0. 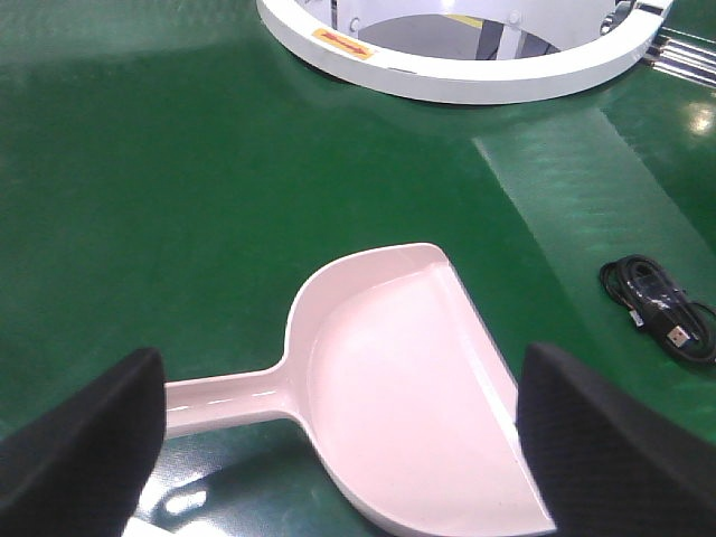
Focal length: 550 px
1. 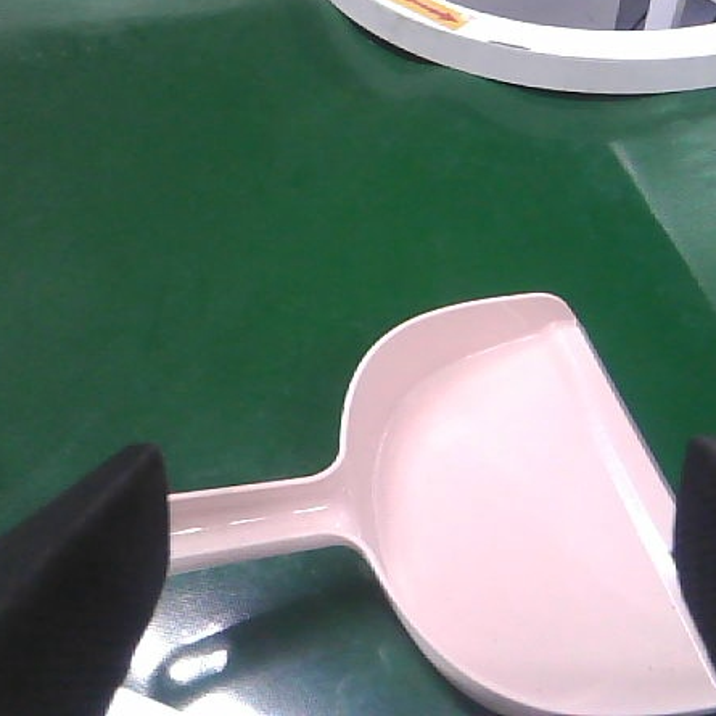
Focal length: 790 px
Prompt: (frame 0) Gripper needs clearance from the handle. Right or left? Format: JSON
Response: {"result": "right"}

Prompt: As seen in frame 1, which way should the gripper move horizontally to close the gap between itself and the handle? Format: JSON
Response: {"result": "left"}

